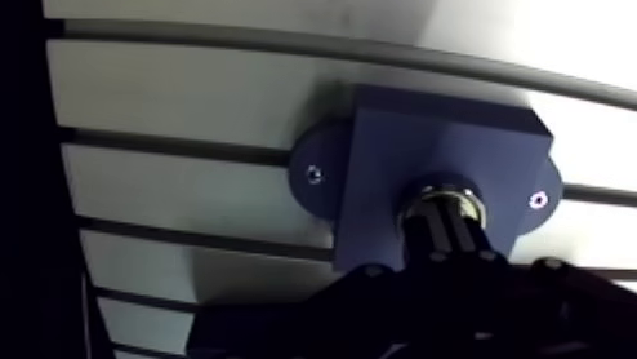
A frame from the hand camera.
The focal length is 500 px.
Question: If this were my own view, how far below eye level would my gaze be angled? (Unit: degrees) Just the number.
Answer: 58

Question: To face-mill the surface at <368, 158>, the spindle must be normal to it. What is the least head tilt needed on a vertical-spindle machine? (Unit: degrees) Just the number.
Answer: 1

